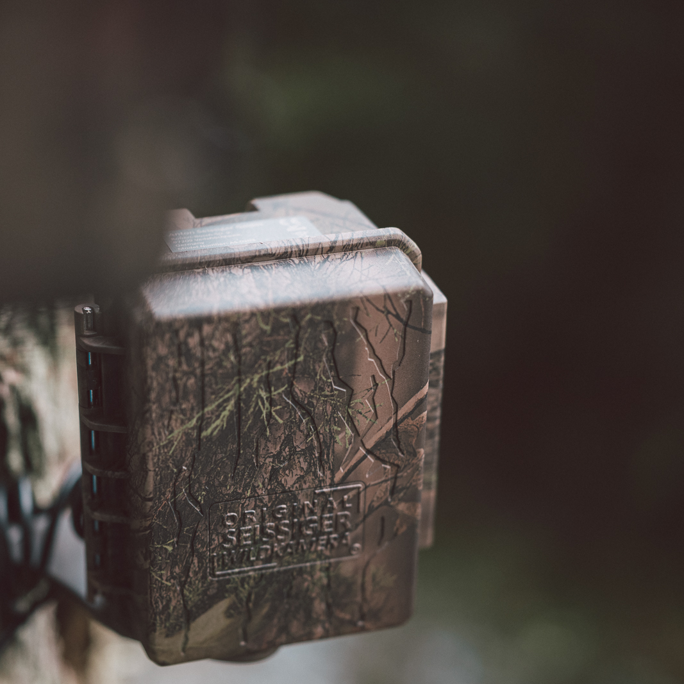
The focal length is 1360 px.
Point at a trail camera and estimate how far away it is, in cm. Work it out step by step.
Location: (260, 433)
Edge pixels: (197, 657), (327, 197)
Apparent size = √((327 - 197)² + (657 - 197)²) = 478 px
Real size ≈ 14.5 cm
Distance = focal length · real size / apparent size = 1360 · 14.5 / 478 = 41.3 cm
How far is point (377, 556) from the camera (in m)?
0.443
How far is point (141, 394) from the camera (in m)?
0.390
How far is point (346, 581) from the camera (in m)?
0.444
